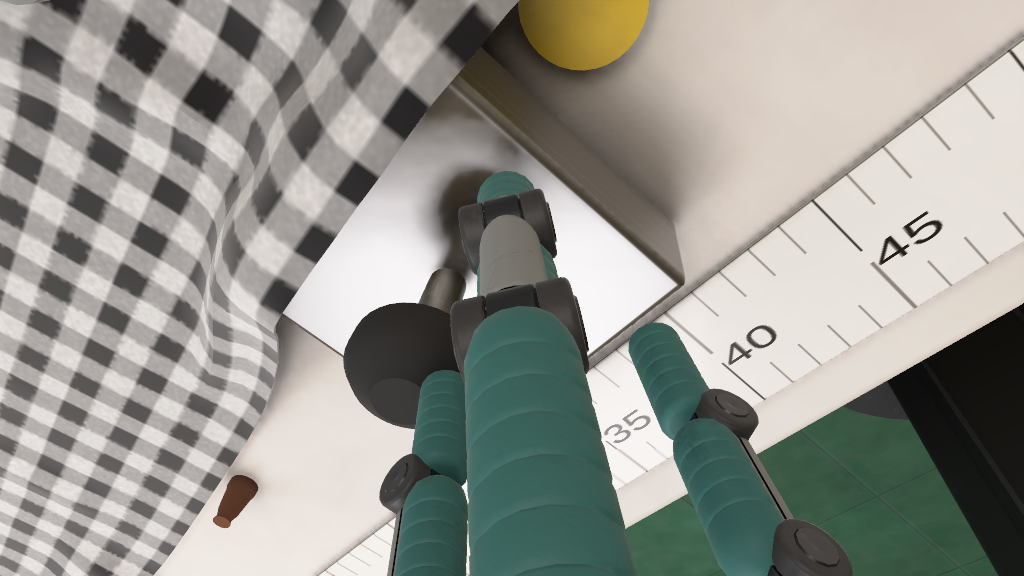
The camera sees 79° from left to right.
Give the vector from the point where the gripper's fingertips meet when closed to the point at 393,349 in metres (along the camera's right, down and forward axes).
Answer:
(-0.045, 0.005, 0.023)

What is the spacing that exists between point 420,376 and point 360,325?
0.028 metres

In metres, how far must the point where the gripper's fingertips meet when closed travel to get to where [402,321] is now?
0.050

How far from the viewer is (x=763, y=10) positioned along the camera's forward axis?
0.241 metres

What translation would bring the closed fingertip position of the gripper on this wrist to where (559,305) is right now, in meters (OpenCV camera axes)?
(-0.001, -0.012, -0.089)

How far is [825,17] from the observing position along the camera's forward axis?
0.239 meters

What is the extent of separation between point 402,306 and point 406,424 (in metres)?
0.039

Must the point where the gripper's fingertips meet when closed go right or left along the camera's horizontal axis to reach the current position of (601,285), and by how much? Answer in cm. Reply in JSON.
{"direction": "right", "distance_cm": 2.8}

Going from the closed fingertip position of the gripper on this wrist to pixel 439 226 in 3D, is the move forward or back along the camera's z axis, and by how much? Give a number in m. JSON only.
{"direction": "forward", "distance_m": 0.073}

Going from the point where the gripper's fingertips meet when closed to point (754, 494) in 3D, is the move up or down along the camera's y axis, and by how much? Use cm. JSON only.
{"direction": "down", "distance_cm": 2.9}

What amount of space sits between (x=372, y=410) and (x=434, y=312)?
0.135 feet

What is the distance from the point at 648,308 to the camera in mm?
257

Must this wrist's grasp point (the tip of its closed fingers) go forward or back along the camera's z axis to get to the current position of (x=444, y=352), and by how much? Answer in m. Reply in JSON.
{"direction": "forward", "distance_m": 0.025}

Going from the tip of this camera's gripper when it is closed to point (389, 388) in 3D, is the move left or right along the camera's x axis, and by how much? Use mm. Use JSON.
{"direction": "left", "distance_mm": 47}

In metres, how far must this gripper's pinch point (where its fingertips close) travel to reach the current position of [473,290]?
0.091

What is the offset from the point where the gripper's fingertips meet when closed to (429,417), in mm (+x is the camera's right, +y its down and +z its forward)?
(-31, 22, -1)

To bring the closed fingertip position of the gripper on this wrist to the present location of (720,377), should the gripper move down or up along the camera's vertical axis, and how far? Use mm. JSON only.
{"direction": "down", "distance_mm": 33}

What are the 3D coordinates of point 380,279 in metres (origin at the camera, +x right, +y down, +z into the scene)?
(-0.056, -0.004, 0.266)

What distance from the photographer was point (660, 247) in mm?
252

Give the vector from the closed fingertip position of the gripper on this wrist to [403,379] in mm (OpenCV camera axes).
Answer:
(-42, 15, 22)
